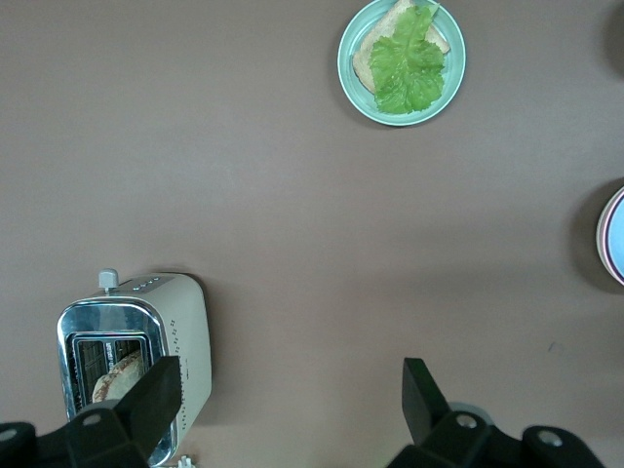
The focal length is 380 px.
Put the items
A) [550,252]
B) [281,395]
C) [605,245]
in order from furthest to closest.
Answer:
[281,395]
[550,252]
[605,245]

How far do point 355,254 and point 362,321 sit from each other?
119 millimetres

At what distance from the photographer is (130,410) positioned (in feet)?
0.376

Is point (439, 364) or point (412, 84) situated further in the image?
point (439, 364)

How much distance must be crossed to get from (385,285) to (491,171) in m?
0.259

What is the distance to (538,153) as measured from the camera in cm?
61.6

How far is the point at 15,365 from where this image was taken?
706mm

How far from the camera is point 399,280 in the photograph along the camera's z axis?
0.652m

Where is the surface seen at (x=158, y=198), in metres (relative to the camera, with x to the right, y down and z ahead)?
(-0.273, -0.069, 0.656)

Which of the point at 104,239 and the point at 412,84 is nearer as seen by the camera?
the point at 412,84

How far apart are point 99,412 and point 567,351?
29.80 inches

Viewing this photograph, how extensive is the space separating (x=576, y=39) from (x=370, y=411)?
71.0cm

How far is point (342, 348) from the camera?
673mm

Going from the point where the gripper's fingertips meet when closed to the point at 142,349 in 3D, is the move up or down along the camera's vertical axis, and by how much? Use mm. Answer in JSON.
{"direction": "down", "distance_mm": 87}

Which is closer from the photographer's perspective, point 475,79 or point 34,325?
point 475,79

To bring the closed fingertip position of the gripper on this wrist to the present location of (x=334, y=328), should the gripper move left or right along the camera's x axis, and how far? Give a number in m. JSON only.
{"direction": "right", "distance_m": 0.045}

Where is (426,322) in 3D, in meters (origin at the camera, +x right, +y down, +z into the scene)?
(0.195, 0.147, 0.660)

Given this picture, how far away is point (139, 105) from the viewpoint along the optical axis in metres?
0.637

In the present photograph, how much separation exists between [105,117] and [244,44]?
26.8 cm

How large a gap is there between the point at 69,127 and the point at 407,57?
1.888 feet

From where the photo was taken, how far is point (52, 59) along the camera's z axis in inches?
24.98

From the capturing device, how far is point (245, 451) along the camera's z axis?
0.708m

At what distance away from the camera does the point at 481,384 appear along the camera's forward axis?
2.195 ft

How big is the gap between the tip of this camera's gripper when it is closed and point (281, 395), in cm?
57.5

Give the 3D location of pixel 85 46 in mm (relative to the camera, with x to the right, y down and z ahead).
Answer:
(-386, -323, 629)

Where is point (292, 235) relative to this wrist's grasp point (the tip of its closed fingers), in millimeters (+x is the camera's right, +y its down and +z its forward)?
(-28, -67, 488)

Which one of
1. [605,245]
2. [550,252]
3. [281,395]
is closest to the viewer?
[605,245]
